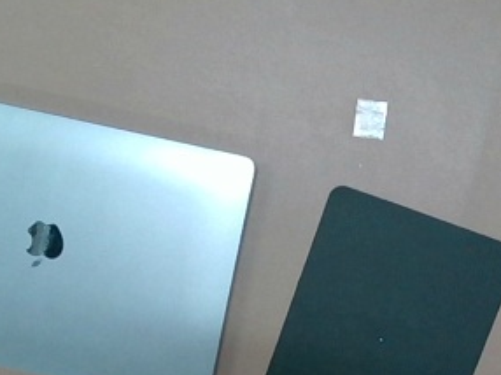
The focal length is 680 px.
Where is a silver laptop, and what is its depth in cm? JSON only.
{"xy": [46, 244], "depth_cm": 53.9}
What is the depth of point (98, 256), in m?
0.540
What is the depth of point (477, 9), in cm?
52.8
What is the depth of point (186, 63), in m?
0.535
